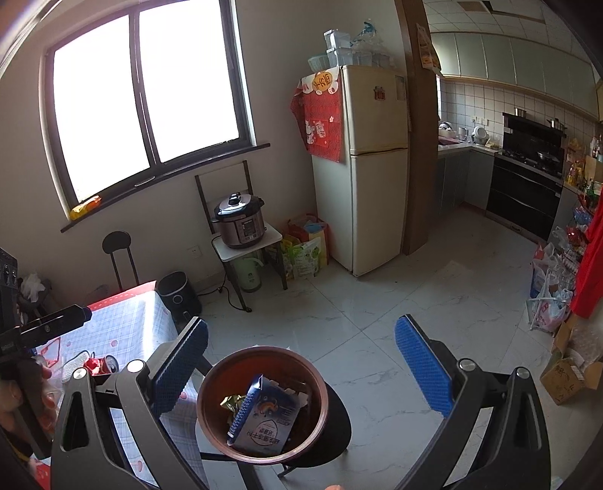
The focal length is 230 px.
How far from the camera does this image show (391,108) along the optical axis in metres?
1.093

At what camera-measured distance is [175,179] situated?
4.207 ft

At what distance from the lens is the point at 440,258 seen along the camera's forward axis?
1695 millimetres

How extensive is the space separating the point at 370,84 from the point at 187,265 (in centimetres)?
169.4

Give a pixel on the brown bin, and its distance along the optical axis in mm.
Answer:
(211, 407), 381 mm

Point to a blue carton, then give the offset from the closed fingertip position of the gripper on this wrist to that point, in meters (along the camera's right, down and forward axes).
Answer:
(264, 422), offset (-0.073, 0.310, 0.241)

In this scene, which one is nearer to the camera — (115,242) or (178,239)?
(115,242)

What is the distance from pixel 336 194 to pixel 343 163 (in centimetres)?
24.3

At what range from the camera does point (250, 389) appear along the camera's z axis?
40.5 cm

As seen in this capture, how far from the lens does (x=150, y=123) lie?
1.120 metres

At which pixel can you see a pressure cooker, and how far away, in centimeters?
[239,221], 123.0 centimeters

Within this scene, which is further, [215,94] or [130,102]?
[215,94]

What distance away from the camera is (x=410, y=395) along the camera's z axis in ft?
2.902

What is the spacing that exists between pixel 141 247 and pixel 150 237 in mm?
100

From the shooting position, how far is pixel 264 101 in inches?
52.61

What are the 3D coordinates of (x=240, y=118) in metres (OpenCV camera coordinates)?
(-0.437, -0.964, 1.456)

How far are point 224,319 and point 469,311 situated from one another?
1.662 meters

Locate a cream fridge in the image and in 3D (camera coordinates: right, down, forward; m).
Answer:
[362, 170], at (0.347, -0.451, 1.212)

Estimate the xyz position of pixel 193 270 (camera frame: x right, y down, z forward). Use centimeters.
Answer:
(-81.2, 14.9, 163.4)

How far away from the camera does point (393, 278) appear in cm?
159.6

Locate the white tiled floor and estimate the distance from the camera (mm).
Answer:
(377, 302), 1441 mm

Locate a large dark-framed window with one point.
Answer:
[147, 102]

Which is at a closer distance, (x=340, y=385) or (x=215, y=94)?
(x=340, y=385)
